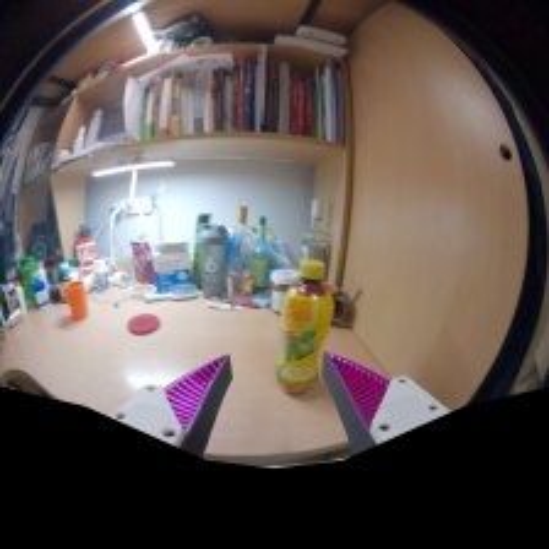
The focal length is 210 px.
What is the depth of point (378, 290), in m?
0.420
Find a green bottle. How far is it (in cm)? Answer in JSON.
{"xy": [261, 258], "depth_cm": 66.0}
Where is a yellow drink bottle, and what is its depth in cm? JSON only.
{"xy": [307, 310], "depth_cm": 25.5}
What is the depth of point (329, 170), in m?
0.598
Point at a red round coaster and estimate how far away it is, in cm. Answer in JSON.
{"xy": [140, 324], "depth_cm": 42.9}
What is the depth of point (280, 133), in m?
0.460
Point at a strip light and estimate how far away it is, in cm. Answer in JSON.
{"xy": [160, 162], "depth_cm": 49.0}
